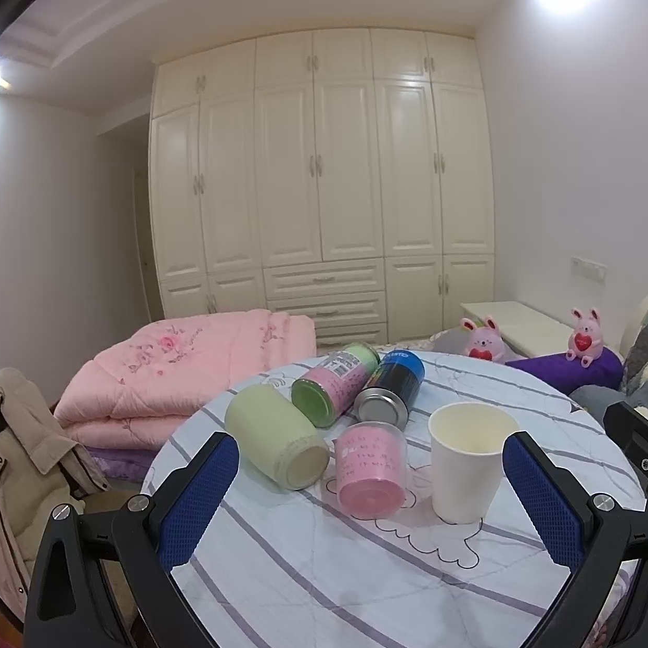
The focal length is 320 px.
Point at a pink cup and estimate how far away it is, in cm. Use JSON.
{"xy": [371, 451], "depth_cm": 25.1}
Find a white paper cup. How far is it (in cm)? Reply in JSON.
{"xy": [469, 432], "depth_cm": 25.7}
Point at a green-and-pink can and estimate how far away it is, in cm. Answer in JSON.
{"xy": [327, 388], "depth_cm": 35.9}
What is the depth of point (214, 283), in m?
1.939
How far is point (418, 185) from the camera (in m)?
1.872
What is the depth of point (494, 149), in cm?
175.3
